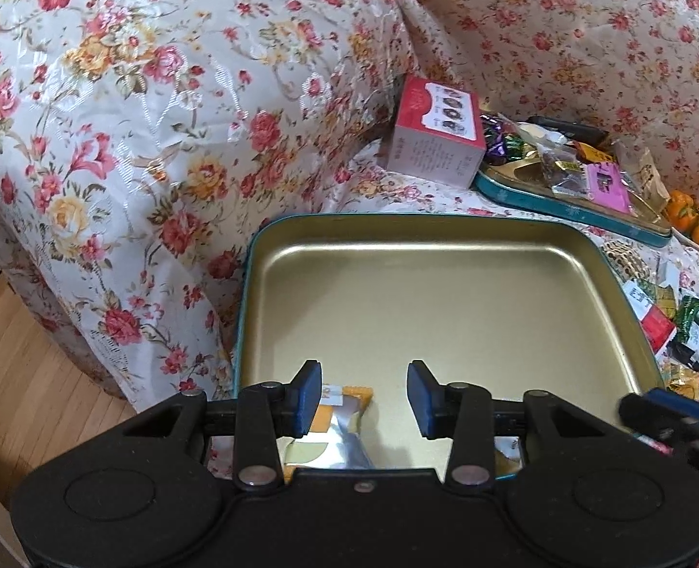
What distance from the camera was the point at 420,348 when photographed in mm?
251

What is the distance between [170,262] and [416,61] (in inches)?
16.34

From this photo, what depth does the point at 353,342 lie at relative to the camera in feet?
0.82

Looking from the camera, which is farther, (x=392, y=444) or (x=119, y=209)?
(x=392, y=444)

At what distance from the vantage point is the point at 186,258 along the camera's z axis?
0.20 meters

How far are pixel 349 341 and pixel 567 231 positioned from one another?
0.23m

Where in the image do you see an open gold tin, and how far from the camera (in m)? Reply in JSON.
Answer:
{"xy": [410, 217], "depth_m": 0.294}

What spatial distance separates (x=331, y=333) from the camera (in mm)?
254

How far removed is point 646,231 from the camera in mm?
334

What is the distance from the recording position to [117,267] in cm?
14.9

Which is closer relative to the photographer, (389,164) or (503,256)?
(503,256)

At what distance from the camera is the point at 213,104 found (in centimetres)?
17.2

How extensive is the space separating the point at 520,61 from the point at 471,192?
8.99 inches

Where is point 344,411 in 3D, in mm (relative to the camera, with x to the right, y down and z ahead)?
(-3, 72, 195)

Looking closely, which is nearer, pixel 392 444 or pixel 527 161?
pixel 392 444

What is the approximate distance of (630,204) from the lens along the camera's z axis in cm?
35.9

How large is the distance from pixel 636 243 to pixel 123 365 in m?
0.53

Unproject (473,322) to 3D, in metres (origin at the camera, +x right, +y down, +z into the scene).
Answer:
(0.096, 0.029, 0.267)
